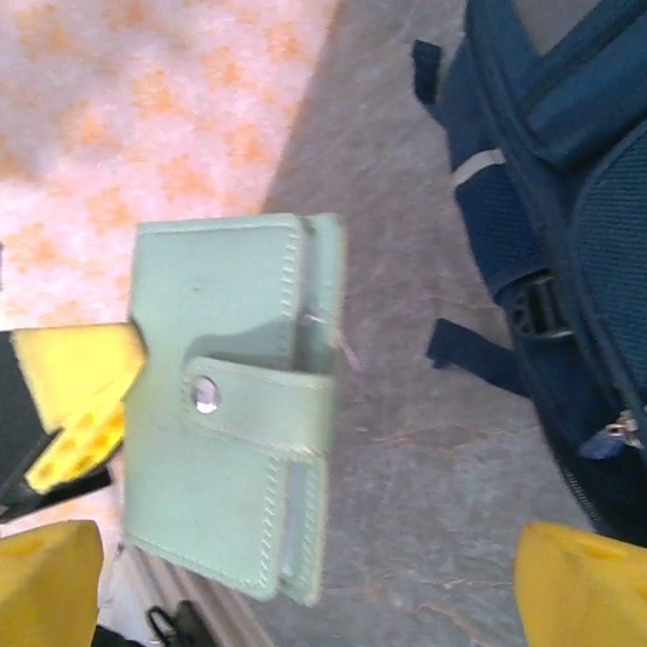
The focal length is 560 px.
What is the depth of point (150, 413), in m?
0.178
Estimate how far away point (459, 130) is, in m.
0.331
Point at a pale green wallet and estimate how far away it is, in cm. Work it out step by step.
Position in the image: (237, 299)
Edges: (220, 581), (241, 219)
Span in the image = √((241 − 220)² + (581 − 219)²) = 363 px
True span ≈ 10.3 cm
Depth = focal length × true span / span in the image = 560 × 10.3 / 363 = 15.9 cm
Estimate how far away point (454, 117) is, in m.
0.337
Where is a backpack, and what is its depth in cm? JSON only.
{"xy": [599, 122], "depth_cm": 22.7}
